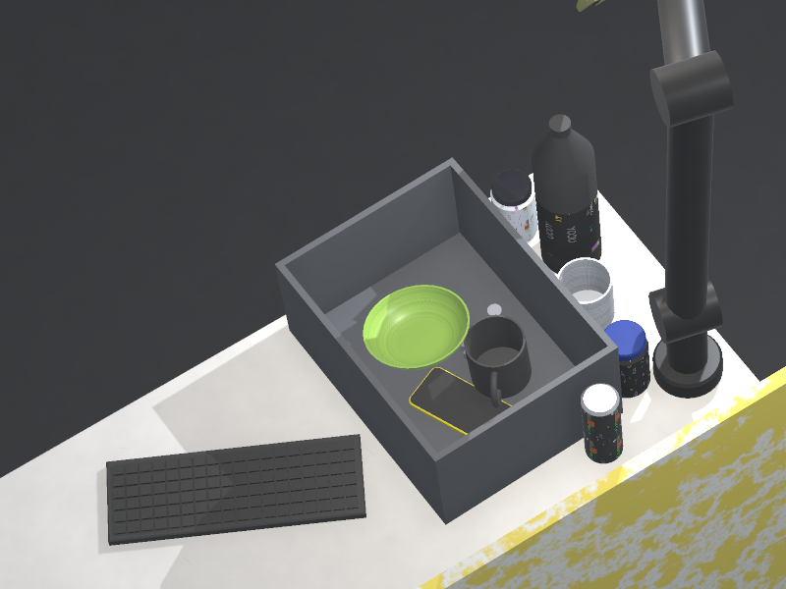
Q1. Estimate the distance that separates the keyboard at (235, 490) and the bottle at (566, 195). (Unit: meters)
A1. 0.61 m.

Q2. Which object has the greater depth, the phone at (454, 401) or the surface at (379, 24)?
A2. The surface at (379, 24).

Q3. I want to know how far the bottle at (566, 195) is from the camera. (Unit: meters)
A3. 4.70 m.

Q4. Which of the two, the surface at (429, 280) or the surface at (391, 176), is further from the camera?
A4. The surface at (391, 176).

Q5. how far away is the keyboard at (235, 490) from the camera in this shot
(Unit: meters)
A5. 4.71 m.

